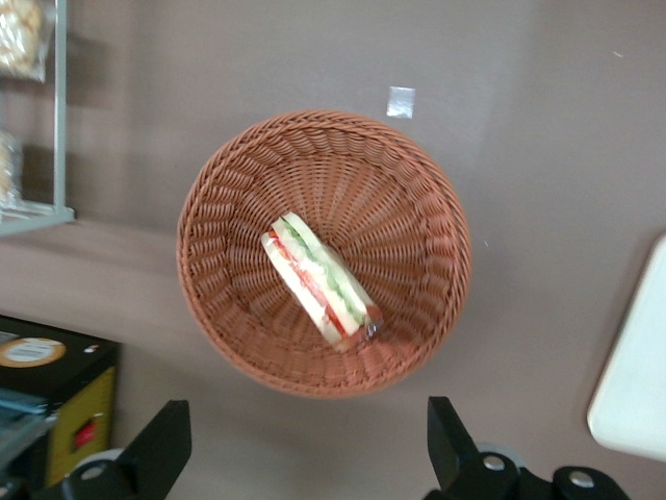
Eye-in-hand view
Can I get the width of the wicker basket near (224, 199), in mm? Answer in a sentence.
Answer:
The width of the wicker basket near (224, 199) is 294 millimeters.
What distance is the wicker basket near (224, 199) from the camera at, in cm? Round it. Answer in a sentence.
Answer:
The estimated depth of the wicker basket near (224, 199) from the camera is 42 centimeters.
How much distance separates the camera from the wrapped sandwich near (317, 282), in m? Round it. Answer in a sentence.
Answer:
The distance between the lens and the wrapped sandwich near (317, 282) is 0.38 meters.
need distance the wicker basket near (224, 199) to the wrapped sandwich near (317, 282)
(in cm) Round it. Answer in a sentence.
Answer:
The segment joining the wicker basket near (224, 199) and the wrapped sandwich near (317, 282) has a length of 14 centimeters.
